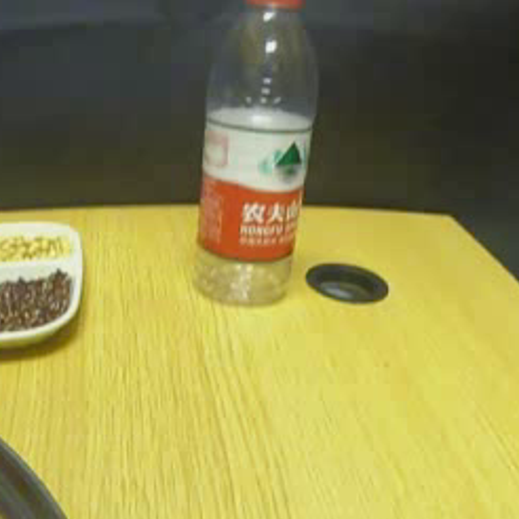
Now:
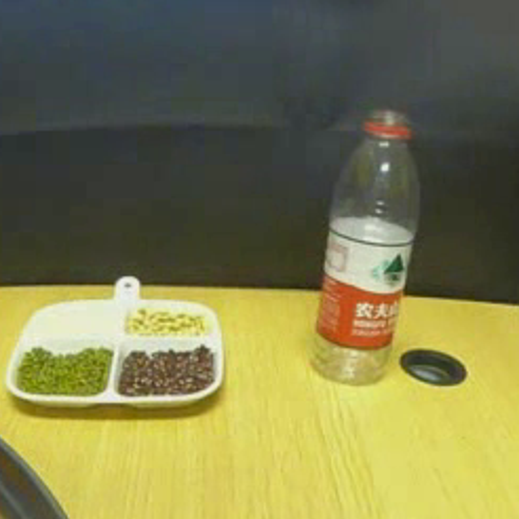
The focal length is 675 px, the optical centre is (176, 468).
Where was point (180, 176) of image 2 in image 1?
[35, 84]
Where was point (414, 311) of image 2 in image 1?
[320, 220]
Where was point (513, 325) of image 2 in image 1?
[442, 236]
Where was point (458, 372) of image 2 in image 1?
[378, 288]
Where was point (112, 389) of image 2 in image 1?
out of view
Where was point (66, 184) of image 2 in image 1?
out of view
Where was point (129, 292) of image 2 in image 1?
out of view
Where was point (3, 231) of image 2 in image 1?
out of view
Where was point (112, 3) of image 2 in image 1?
out of view
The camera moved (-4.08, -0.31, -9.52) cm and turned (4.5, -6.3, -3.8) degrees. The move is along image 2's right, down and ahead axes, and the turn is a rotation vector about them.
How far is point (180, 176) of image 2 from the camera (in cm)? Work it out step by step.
Same point in image 1: (35, 84)
Lens distortion: too large to triangulate
Depth by eye ≈ 56.8 cm
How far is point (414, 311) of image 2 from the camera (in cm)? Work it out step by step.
Same point in image 1: (320, 220)
Lens distortion: too large to triangulate
Depth by eye ≈ 60.1 cm
